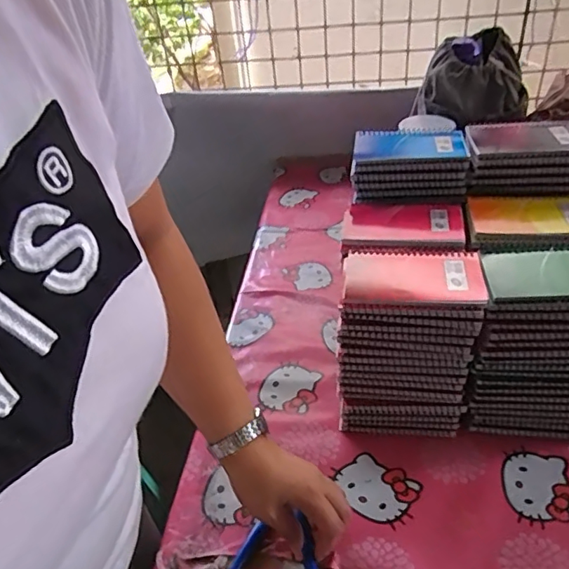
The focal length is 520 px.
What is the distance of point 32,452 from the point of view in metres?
0.190

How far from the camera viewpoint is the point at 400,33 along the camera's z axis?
3.455 feet

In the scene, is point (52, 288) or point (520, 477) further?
point (520, 477)

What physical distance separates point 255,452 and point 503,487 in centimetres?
26.9

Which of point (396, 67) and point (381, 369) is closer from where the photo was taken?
point (381, 369)

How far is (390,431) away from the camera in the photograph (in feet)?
1.919

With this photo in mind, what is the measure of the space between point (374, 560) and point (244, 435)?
174 millimetres

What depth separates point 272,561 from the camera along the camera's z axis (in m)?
0.484

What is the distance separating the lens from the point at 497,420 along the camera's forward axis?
564mm

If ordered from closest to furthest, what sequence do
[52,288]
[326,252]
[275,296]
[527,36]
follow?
[52,288], [275,296], [326,252], [527,36]

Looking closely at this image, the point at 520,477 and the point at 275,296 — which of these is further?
the point at 275,296

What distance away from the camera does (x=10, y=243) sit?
0.652 ft

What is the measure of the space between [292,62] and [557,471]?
2.977ft

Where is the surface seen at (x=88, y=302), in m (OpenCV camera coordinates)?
(-0.084, 0.008, 0.226)

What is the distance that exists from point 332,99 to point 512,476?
0.856 metres

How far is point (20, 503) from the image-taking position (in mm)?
186

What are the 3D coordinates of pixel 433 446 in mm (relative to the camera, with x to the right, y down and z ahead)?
(169, 184, 568)

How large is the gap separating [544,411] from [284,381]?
1.015ft

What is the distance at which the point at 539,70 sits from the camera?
3.485 ft

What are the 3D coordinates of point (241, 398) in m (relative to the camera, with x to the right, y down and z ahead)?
(-0.039, 0.107, 0.474)

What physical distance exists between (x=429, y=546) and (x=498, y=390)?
17.7cm

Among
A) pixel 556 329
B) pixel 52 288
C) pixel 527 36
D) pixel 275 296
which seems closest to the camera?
pixel 52 288

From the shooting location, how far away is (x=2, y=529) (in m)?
0.179
